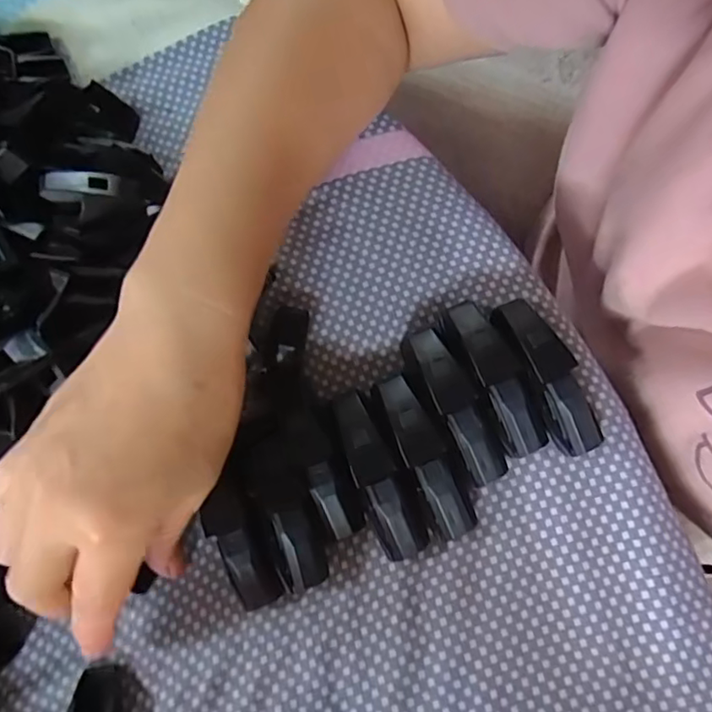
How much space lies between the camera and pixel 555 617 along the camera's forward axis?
0.799ft

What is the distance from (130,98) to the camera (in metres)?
0.314

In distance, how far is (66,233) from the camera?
0.264m

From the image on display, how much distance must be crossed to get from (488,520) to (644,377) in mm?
104

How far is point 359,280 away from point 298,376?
5.6 centimetres

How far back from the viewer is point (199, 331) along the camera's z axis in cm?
20.7

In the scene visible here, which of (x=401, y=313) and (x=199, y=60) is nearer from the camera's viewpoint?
(x=401, y=313)

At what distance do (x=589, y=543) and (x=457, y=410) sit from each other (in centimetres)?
8.0

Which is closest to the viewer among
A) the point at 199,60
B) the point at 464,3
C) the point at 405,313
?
the point at 464,3

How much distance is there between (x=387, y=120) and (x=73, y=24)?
0.189m

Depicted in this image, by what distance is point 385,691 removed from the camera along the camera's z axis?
24.1 cm

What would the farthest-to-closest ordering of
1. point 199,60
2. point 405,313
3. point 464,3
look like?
point 199,60 > point 405,313 > point 464,3

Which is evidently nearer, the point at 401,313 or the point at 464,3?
the point at 464,3

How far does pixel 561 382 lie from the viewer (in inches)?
9.62

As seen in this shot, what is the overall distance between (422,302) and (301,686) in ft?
0.568

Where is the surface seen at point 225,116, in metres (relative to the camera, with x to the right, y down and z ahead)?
(-0.054, -0.100, 0.237)

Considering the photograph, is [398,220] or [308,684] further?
[398,220]

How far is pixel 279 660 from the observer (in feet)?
0.811

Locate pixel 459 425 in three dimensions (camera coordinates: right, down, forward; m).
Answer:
(0.044, 0.029, 0.245)

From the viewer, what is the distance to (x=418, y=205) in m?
0.289

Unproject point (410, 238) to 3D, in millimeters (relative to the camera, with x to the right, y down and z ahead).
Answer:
(27, -59, 286)

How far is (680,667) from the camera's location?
23.4 cm

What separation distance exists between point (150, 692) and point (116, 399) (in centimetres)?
13.2
